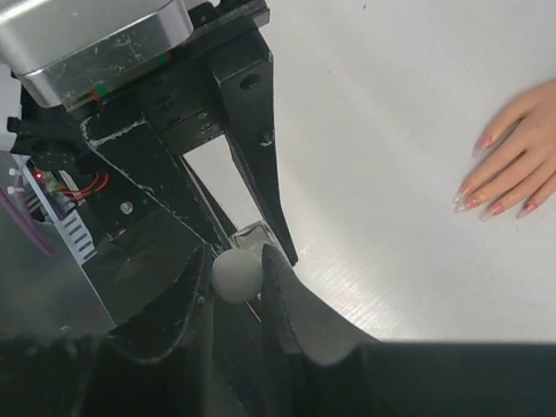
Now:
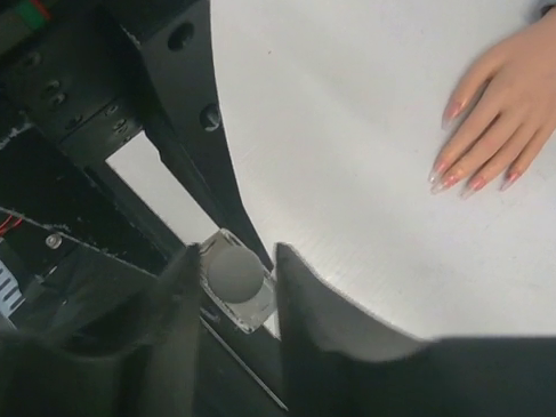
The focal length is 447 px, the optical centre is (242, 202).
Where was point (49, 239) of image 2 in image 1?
[123, 205]
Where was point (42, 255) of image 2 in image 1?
[115, 218]
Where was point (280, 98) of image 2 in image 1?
[332, 113]
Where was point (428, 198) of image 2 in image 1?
[451, 215]
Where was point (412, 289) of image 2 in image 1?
[425, 292]
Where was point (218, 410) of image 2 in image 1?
[243, 368]
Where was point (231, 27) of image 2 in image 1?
[298, 46]
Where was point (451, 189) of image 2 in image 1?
[472, 210]
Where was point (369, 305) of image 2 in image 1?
[385, 300]
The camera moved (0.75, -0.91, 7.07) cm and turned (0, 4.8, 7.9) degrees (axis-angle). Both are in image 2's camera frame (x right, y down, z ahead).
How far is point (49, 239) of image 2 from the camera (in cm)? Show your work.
Same point in image 1: (123, 205)
Lens distortion: small
With the camera's turn undone = (123, 205) rotated by (0, -4.8, -7.9) degrees = (84, 224)
Shift in x = 84 - 49 = 35 px
Pixels from centre = 84 - 242 = -158 px
Depth = (focal length · move right - pixels from centre · move ahead) / shift = (447 · 0.75 - (-158) · 7.07) / 35 = (335.25 - (-1117.06)) / 35 = 1452.31 / 35 = 41.5 cm
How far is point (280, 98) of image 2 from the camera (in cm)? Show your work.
Same point in image 1: (332, 113)
Lens distortion: small
With the camera's turn undone = (332, 113) rotated by (0, -4.8, -7.9) degrees = (281, 105)
Shift in y = 105 - 98 = 7 px, too small to triangulate
Estimated depth ≈ 42.8 cm
